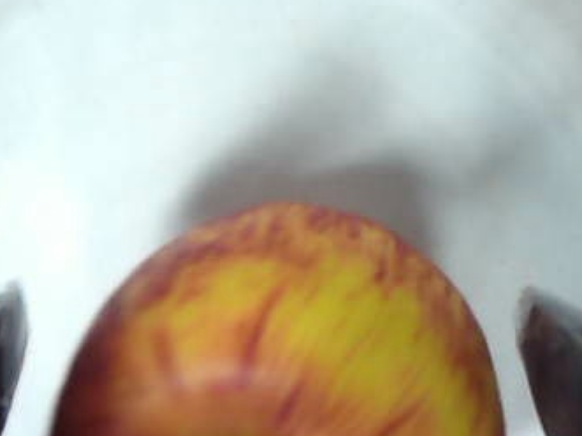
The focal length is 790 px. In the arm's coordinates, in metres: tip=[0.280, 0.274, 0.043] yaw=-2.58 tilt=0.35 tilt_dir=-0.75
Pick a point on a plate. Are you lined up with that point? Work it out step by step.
Plate: at (229, 2)
Spot straight below the gripper: (275, 310)
Gap right in the picture ≈ -0.012 m
Gap up in the picture ≈ 0.056 m
Picture right, in the arm's axes = (cos(yaw), sin(yaw)) = (cos(-2.58), sin(-2.58)) = (-0.846, -0.533)
Picture up, in the arm's axes = (-sin(yaw), cos(yaw)) = (0.533, -0.846)
Move = gap right · picture right + gap up · picture up = -0.012 · (-0.846, -0.533) + 0.056 · (0.533, -0.846) = (0.040, -0.041) m
Target = tip + move = (0.280, 0.274) + (0.040, -0.041) = (0.320, 0.233) m
Length of the move = √(0.040² + (-0.041)²) = 0.057 m
Lined up (within 0.02 m)? 0.057 ≥ 0.02, so no
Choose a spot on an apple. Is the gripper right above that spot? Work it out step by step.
Apple: at (280, 414)
Spot straight below the gripper: (275, 310)
Gap right in the picture ≈ 0.004 m
Gap up in the picture ≈ -0.004 m
Picture right, in the arm's axes = (cos(yaw), sin(yaw)) = (cos(-2.58), sin(-2.58)) = (-0.846, -0.533)
Picture up, in the arm's axes = (-sin(yaw), cos(yaw)) = (0.533, -0.846)
Move = gap right · picture right + gap up · picture up = 0.004 · (-0.846, -0.533) + (-0.004) · (0.533, -0.846) = (-0.006, 0.001) m
Target = tip + move = (0.280, 0.274) + (-0.006, 0.001) = (0.274, 0.275) m
Length of the move = √((-0.006)² + 0.001²) = 0.006 m
Lined up (within 0.02 m)? 0.006 < 0.02, so yes
